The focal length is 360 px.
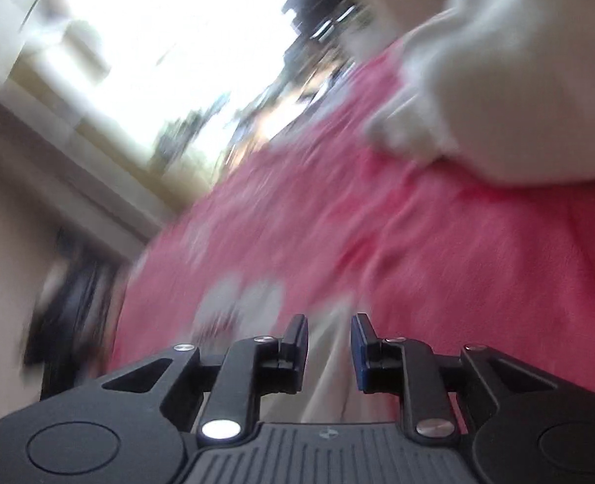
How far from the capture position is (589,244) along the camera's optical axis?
6.94 inches

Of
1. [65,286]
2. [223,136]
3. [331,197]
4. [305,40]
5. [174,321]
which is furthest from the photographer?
[223,136]

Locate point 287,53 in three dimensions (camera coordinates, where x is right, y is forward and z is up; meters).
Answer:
(-0.088, 2.247, 1.251)

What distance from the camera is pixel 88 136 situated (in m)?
1.883

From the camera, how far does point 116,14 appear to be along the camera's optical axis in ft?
8.385

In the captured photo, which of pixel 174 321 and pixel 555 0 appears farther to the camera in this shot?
pixel 174 321

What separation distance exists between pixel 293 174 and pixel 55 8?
298.7cm

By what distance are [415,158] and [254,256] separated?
0.770ft

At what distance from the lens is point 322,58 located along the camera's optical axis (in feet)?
7.249

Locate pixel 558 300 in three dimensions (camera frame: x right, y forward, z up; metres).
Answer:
(0.151, 0.175, -0.035)

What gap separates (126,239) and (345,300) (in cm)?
170.3

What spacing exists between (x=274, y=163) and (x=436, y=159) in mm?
344

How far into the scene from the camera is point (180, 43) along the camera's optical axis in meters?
2.830

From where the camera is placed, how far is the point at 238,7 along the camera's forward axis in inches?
102.71

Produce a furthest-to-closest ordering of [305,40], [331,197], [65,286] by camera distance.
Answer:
[305,40] → [65,286] → [331,197]

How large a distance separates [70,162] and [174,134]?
0.763 metres

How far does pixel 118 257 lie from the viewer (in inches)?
66.15

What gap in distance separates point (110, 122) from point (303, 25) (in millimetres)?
1306

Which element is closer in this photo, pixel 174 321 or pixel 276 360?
pixel 276 360

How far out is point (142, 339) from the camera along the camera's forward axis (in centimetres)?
57.6

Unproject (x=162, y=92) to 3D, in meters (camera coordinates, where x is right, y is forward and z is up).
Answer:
(-1.124, 2.717, 1.203)

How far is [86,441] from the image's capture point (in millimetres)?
48

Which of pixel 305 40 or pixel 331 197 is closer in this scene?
pixel 331 197
